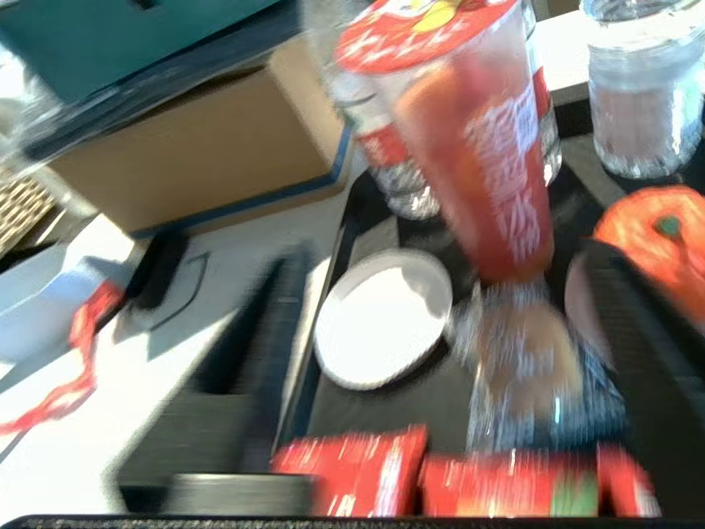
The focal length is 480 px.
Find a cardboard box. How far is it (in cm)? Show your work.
Pixel: (236, 149)
Opposite edges: (174, 99), (232, 215)
Apparent span = sqrt((232 - 174)^2 + (215 - 99)^2) = 130 px
True span: about 13.1 cm
Depth = focal length * true span / apparent span = 480 * 13.1 / 130 = 48.4 cm
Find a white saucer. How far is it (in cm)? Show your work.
Pixel: (387, 306)
Opposite edges: (326, 374), (438, 261)
Apparent span = sqrt((438 - 326)^2 + (374 - 261)^2) = 159 px
True span: about 11.4 cm
Depth = focal length * true span / apparent span = 480 * 11.4 / 159 = 34.4 cm
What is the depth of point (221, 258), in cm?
49.4
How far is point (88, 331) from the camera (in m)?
0.474
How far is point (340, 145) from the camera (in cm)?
49.6
